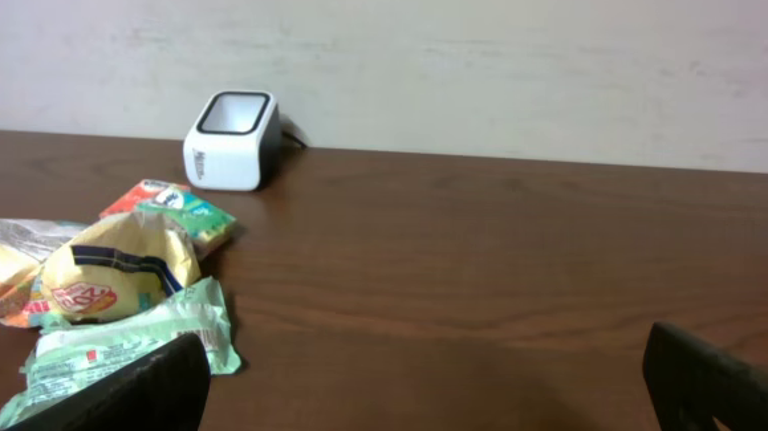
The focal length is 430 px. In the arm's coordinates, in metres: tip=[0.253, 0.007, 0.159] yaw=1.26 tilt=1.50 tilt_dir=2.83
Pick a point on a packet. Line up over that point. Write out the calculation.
Packet: pixel (124, 265)
Spot straight below the gripper: below the image
Offset right in the image: about -0.199 m
Offset up in the image: about 0.172 m
Image right, in the arm's axes = (cos(yaw), sin(yaw)) = (cos(1.26), sin(1.26)) = (0.306, 0.952)
Image up, in the arm's axes = (-sin(yaw), cos(yaw)) = (-0.952, 0.306)
Move = offset right * image right + offset up * image up = -0.199 * (0.306, 0.952) + 0.172 * (-0.952, 0.306) = (-0.225, -0.137) m
Goal = tip + move = (0.253, 0.007) + (-0.225, -0.137) = (0.028, -0.130) m
Length of the move = sqrt((-0.225)^2 + (-0.137)^2) = 0.263 m
Already lined up (within 0.02 m)? 0.263 >= 0.02, so no
